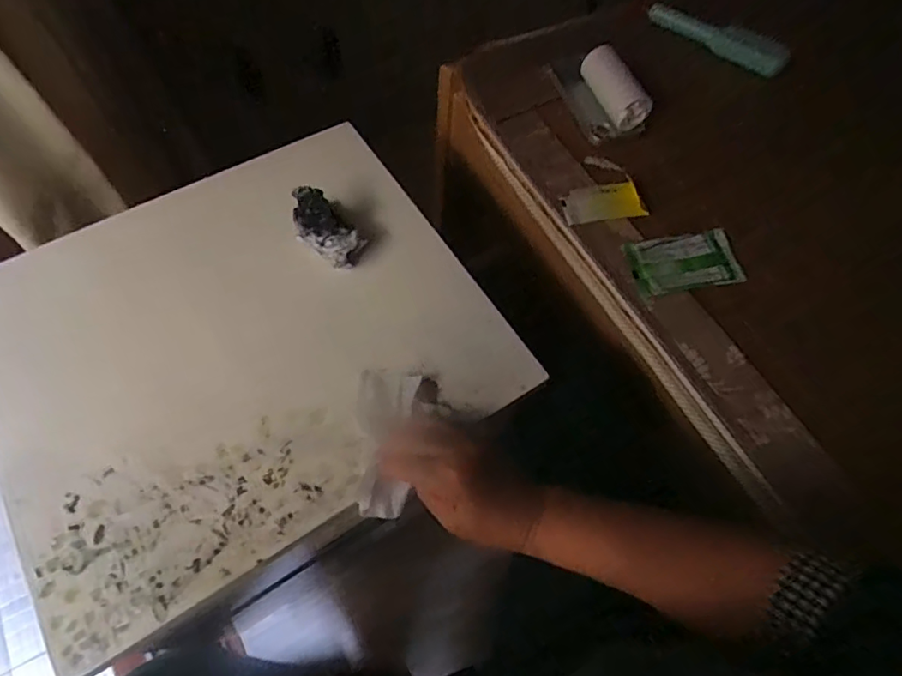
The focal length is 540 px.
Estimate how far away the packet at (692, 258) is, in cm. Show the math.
Edges: (631, 272), (734, 254)
Real span: about 11.0 cm
Span in the image = sqrt((734 - 631)^2 + (272 - 254)^2) = 105 px
Depth = focal length * real span / span in the image = 540 * 11.0 / 105 = 56.6 cm
